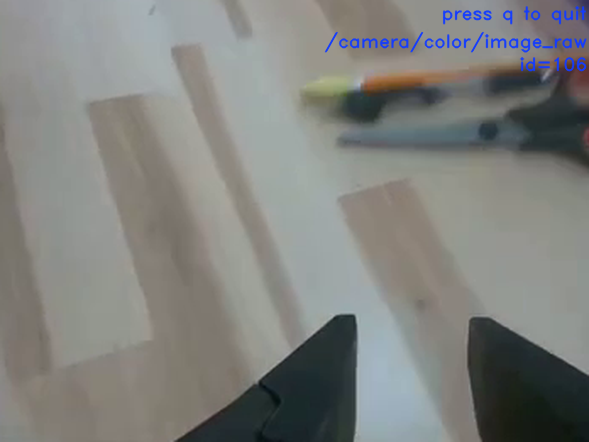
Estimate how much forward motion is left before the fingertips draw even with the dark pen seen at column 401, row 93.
7.7 inches forward.
